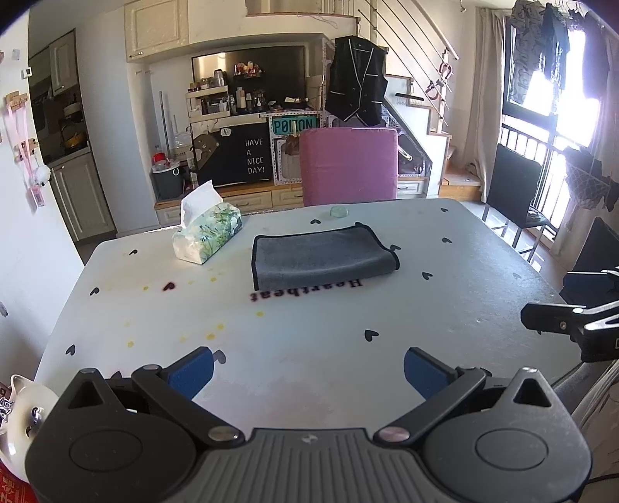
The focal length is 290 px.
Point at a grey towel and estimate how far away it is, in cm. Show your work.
Pixel: (295, 260)
Edge pixels: (252, 265), (385, 247)
Size in pixels = √((385 - 252)² + (265 - 247)²) = 134 px
True size ≈ 29.8 cm
Distance from the camera = focal length · true size / size in pixels = 290 · 29.8 / 134 = 64.5 cm
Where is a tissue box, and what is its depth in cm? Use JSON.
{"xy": [209, 231], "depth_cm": 63.5}
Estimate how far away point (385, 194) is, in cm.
221.6
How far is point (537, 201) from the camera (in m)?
2.086
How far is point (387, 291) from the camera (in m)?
0.560
